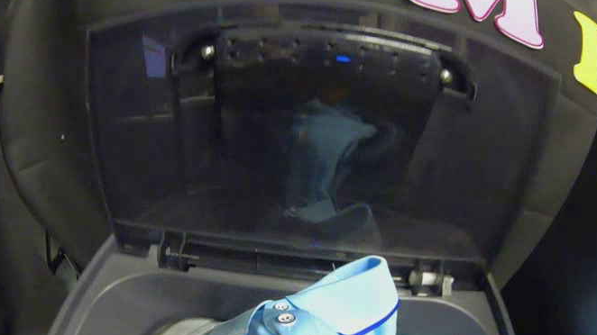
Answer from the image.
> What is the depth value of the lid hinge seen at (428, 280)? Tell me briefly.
21.1 centimetres, roughly.
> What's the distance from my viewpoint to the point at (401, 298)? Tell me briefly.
Roughly 20.4 centimetres.
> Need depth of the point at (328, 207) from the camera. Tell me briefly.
I'd say 20.9 centimetres.
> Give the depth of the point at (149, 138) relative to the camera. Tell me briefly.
Depth: 19.3 centimetres.
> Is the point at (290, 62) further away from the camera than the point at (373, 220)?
no
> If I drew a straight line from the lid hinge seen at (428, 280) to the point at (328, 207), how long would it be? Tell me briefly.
Roughly 11.3 centimetres in a straight line.
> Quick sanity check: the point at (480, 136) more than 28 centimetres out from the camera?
no
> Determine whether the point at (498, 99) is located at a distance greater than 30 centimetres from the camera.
no
